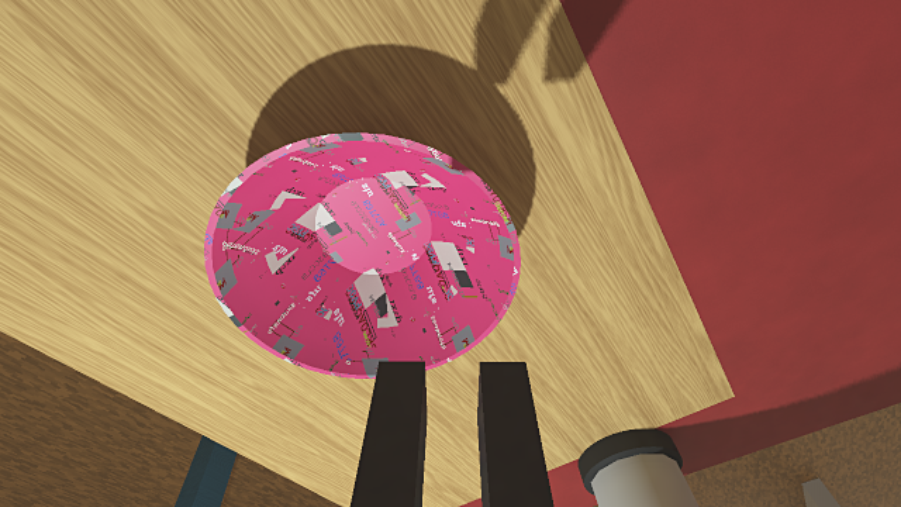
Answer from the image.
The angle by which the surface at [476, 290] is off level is 50°.
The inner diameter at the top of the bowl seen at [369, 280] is 14 cm.
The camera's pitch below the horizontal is 54°.
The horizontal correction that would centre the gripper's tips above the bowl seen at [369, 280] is 4 cm.
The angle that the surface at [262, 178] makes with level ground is 53°.
